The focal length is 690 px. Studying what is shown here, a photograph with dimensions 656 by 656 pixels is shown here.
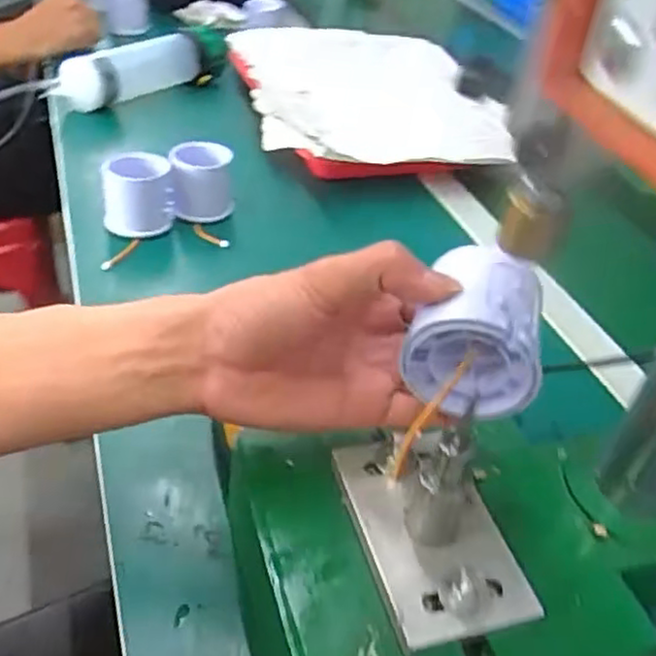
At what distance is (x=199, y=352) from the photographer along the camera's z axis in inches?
12.05

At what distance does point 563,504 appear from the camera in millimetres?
337

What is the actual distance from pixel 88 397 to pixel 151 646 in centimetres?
12.2

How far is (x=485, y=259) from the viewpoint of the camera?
28.1 cm

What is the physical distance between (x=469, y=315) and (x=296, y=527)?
5.15 inches

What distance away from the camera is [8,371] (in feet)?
0.992

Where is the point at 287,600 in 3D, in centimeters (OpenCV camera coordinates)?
(-1.7, 11.3, 28.7)

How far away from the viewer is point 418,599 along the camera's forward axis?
28.1 cm

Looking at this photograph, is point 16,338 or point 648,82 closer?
point 648,82

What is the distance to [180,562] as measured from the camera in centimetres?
36.0

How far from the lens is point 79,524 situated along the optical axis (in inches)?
44.08

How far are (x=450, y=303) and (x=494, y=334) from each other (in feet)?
0.069

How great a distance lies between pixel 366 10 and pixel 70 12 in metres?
0.935

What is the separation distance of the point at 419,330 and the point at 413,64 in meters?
0.734

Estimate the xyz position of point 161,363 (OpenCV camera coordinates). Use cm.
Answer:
(-7.4, 1.6, 30.8)

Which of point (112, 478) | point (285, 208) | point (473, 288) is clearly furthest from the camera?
point (285, 208)

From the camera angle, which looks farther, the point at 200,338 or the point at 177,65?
the point at 177,65

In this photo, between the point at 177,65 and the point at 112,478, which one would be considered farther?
the point at 177,65

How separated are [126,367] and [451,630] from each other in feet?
0.576

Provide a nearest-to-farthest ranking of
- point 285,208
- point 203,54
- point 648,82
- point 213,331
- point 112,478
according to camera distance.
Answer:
point 648,82 < point 213,331 < point 112,478 < point 285,208 < point 203,54

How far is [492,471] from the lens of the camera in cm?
34.8

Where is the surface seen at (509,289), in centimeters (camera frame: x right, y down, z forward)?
(7.2, -1.5, 27.5)

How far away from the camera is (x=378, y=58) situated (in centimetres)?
91.1
